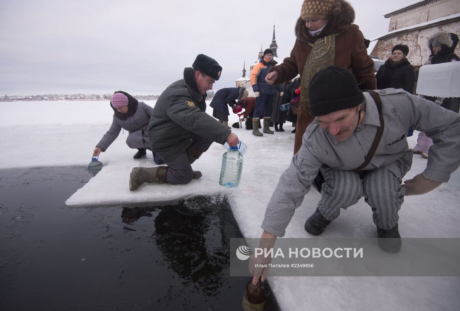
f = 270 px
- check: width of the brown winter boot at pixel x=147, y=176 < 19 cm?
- yes
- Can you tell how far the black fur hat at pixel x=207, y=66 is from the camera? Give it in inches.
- 72.0 in
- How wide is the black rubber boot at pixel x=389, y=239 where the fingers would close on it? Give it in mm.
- 113 mm
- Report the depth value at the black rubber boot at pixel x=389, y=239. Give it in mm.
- 1257 mm
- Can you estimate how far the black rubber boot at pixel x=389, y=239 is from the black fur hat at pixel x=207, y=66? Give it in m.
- 1.436 m
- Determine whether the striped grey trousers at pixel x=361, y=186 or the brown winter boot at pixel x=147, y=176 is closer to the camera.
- the striped grey trousers
